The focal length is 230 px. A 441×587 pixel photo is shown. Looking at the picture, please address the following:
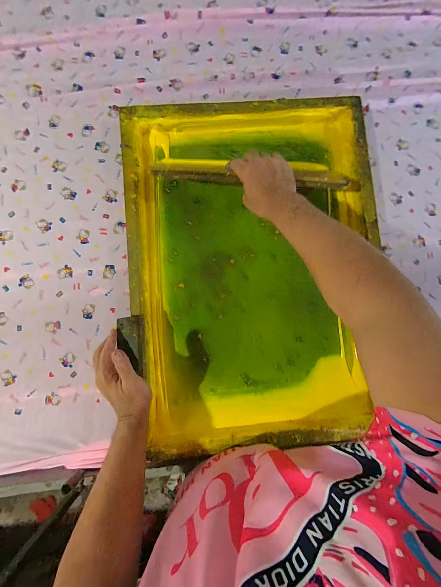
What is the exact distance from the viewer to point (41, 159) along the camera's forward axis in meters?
0.518

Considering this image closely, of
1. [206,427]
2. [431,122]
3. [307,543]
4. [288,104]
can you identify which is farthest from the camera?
[431,122]

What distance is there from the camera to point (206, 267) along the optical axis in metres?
0.518

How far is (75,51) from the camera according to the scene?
0.549m

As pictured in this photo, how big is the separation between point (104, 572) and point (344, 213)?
727 mm

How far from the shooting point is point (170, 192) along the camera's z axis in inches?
20.76

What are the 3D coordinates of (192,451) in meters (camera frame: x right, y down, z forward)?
(-0.054, 0.303, 0.441)

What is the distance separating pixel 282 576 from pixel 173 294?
422 millimetres

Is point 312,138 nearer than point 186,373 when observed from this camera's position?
No

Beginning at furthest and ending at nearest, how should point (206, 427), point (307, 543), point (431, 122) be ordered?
point (431, 122)
point (206, 427)
point (307, 543)

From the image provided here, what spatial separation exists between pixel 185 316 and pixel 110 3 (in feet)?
2.534

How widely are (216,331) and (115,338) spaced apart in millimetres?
199

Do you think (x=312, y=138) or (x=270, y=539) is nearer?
(x=270, y=539)

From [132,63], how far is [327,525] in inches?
34.41

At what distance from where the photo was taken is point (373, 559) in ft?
0.518

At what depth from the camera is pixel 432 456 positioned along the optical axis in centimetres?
17.0

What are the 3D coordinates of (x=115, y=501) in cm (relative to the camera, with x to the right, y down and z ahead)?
(-14.9, 29.2, 32.1)

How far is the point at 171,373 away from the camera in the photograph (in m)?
0.492

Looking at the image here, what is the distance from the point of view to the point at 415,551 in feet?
0.466

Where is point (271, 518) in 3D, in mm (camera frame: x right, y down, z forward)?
(49, 219, 224)

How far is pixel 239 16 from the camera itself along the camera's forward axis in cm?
57.0

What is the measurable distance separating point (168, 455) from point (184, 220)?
0.483 m

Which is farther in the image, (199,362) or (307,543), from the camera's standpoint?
(199,362)
